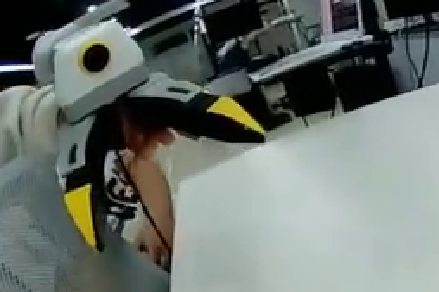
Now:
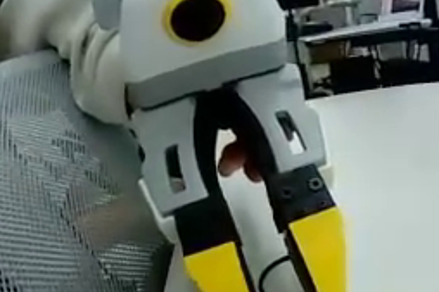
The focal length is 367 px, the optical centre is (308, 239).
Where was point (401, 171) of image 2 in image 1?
[361, 216]
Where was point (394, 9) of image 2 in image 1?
[335, 28]
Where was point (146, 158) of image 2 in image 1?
moved
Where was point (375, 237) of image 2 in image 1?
out of view
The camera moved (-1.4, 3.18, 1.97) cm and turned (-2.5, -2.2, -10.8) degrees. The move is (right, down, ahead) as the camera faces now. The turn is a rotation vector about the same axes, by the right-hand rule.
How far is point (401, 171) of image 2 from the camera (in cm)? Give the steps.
Same point in image 1: (361, 216)
Lens distortion: small
With the camera's turn undone = (361, 216) rotated by (2.5, 2.2, 10.8) degrees = (381, 212)
Shift in y = 212 − 171 = 41 px
Pixels from centre = 212 − 239 = -27 px
Depth = (focal length × move down − pixels from centre × move ahead) / shift = (367 × 3.18 − (-27) × 1.97) / 41 = (1167.06 − (-53.19)) / 41 = 1220.25 / 41 = 29.8 cm
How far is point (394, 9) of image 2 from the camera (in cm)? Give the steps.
Same point in image 1: (335, 28)
Lens distortion: too large to triangulate
Depth ≈ 73.7 cm
